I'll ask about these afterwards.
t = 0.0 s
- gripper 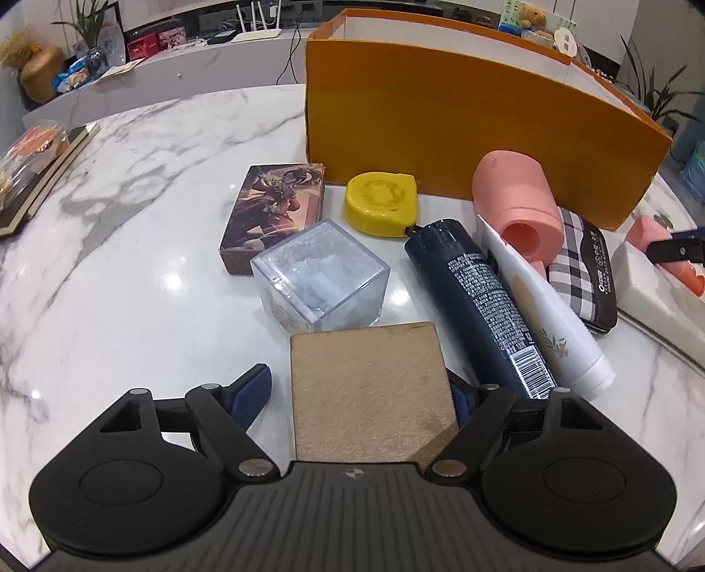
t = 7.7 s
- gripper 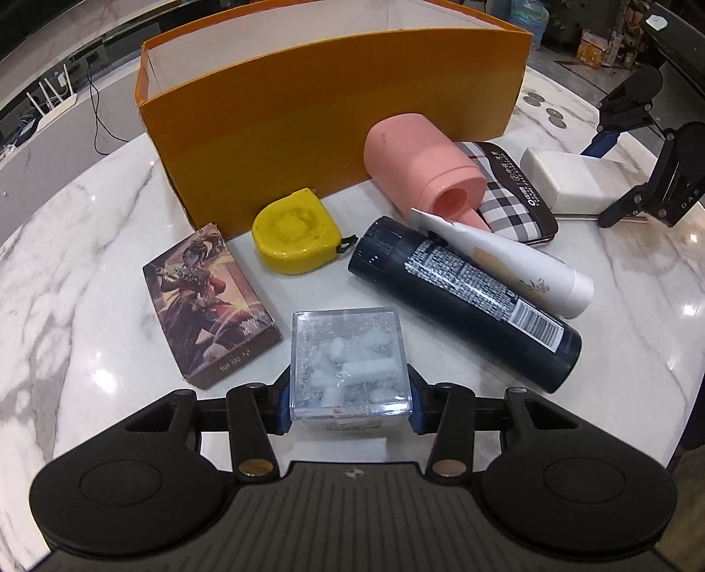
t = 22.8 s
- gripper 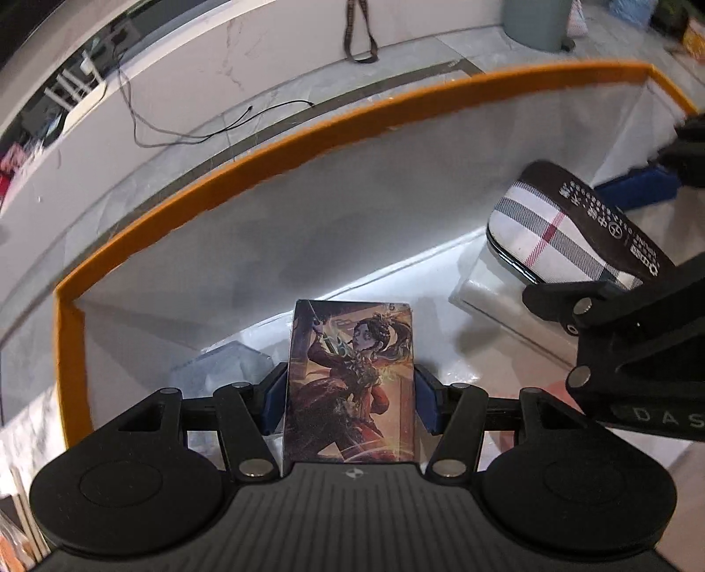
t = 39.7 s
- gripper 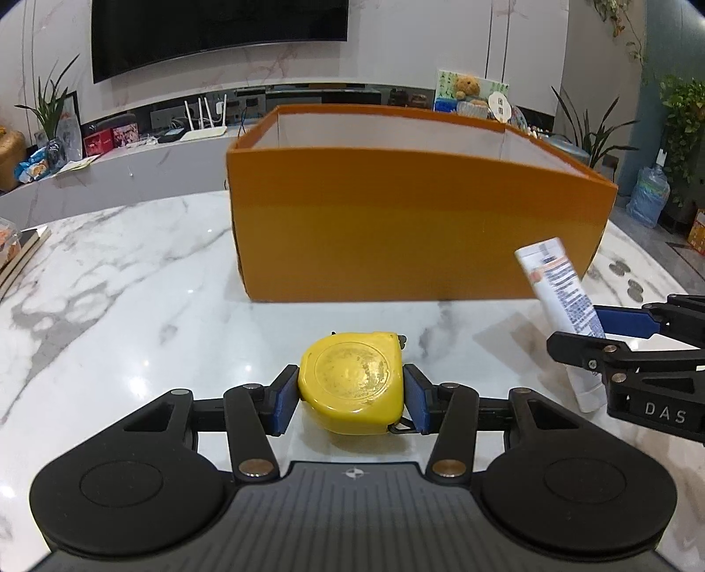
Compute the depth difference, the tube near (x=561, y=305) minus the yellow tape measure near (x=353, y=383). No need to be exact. Estimated 3 cm.
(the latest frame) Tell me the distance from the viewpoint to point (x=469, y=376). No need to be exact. 19 cm from the camera.
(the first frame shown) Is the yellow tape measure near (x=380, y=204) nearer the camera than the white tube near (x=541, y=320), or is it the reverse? The white tube, I think.
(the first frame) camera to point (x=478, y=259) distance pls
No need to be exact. Close to 16 cm.
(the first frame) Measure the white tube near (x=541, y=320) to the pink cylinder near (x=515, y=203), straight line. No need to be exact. Roughly 7 cm.
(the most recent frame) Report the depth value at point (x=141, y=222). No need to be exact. The camera is 34 cm from point (x=141, y=222).
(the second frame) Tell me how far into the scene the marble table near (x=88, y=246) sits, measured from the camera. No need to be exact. It's about 22 cm away.
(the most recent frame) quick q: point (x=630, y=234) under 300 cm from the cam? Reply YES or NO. YES
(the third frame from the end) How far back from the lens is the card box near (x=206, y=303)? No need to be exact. About 16 cm from the camera.
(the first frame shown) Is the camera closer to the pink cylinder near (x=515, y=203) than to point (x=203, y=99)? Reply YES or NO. YES
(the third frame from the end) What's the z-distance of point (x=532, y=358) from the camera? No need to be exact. About 14 cm from the camera.
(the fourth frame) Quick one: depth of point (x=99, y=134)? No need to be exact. 111 cm from the camera.
